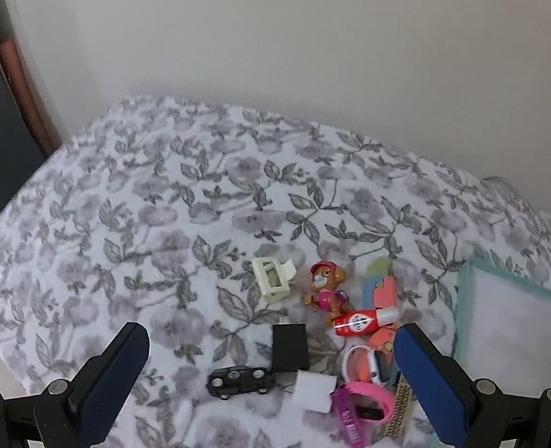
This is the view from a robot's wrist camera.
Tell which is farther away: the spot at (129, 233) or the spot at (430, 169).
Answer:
It would be the spot at (430, 169).
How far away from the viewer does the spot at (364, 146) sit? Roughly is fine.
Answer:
Its depth is about 534 mm.
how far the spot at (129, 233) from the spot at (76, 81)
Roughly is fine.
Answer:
I'd say 855 mm.
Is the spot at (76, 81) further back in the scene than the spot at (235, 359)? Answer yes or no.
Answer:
Yes
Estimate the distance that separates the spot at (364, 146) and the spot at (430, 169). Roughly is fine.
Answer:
That's roughly 137 mm.
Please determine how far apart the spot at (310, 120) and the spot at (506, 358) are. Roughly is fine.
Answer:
My estimate is 589 mm.
